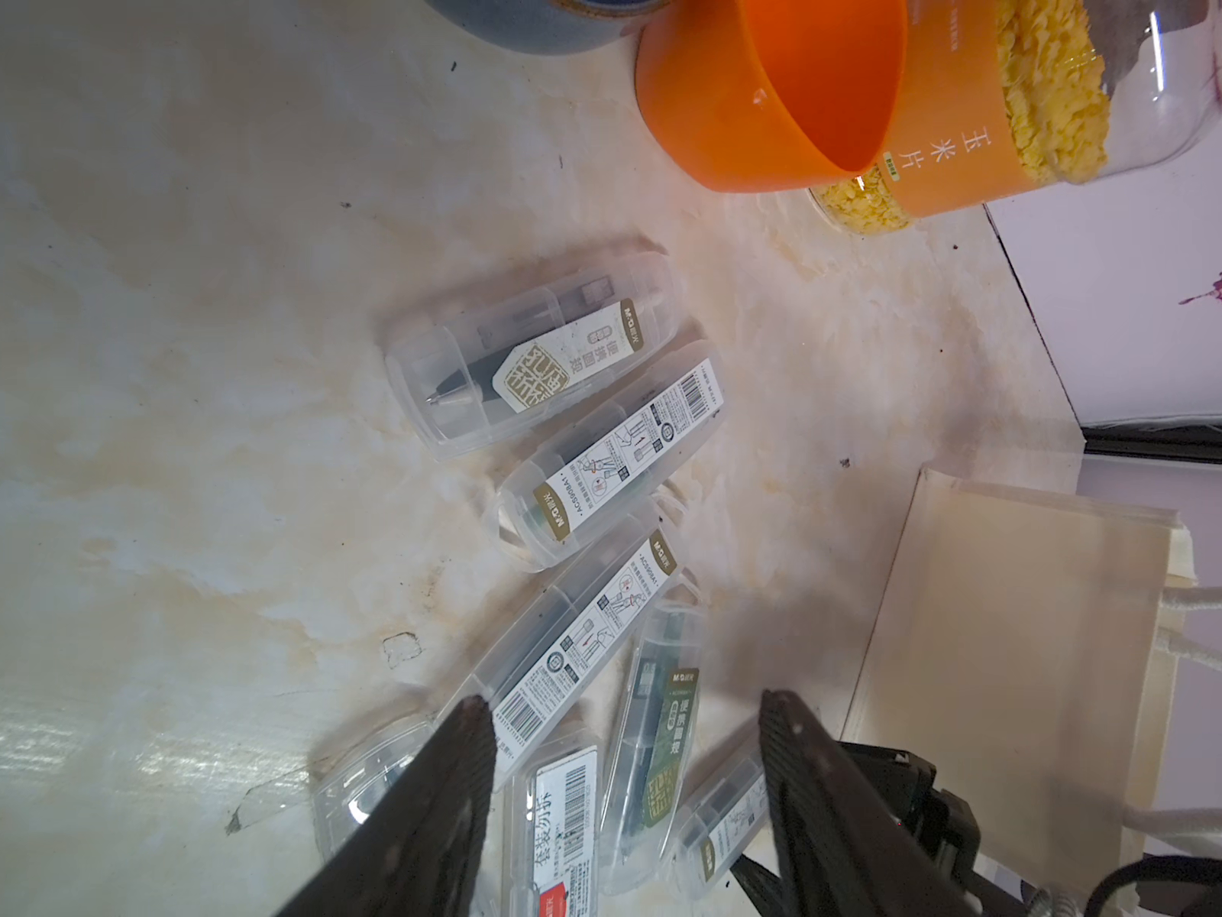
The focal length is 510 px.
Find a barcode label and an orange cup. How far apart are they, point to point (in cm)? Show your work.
Barcode label: pixel (689, 383), depth ≈ 24.7 cm
Orange cup: pixel (765, 81), depth ≈ 18.2 cm
Offset in the image plane ≈ 9.5 cm
Depth offset = 24.7 - 18.2 = 6.5 cm
Total distance = √(offset in the image plane² + depth offset²) = √(9.5² + 6.5²) = 11.5 cm
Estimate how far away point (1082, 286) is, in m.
0.57
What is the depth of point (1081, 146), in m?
0.23
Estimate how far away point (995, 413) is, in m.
0.53
